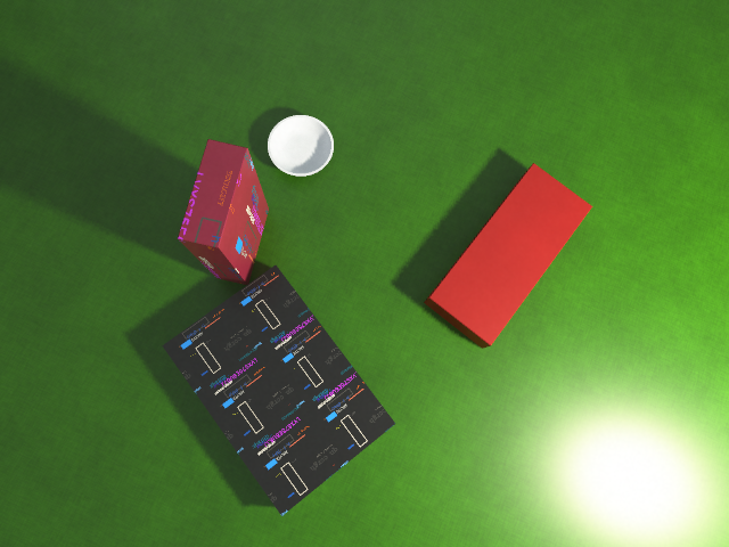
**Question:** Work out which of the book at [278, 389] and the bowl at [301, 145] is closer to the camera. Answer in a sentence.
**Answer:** The nearer to the camera, of the book at [278, 389] and the bowl at [301, 145], is the book.

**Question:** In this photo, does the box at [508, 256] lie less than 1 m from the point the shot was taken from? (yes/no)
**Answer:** yes

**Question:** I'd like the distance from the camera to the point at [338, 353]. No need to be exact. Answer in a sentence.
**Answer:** The point at [338, 353] has a depth from the camera of 0.62 m.

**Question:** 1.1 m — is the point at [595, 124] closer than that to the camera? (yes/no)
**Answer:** yes

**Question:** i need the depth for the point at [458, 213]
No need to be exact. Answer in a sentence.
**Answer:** From the viewpoint of this photo, the point at [458, 213] is 0.70 m away.

